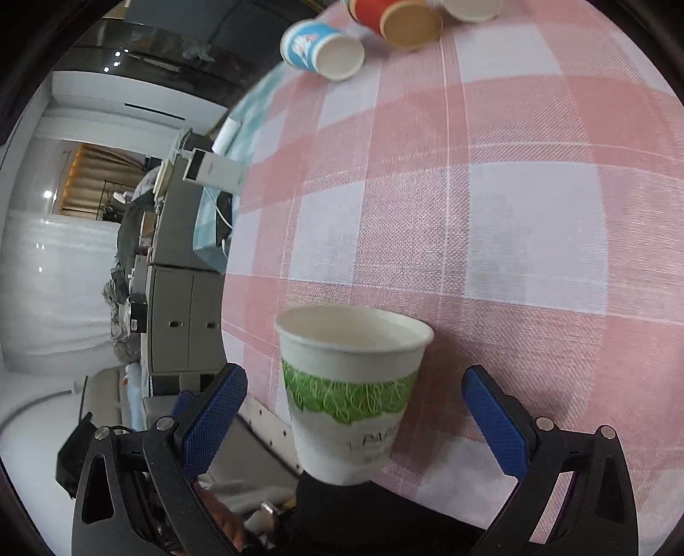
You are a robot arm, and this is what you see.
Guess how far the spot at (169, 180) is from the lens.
78.3 centimeters
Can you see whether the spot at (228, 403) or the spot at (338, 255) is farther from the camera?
The spot at (338, 255)
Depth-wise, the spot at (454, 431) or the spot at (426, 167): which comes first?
The spot at (454, 431)
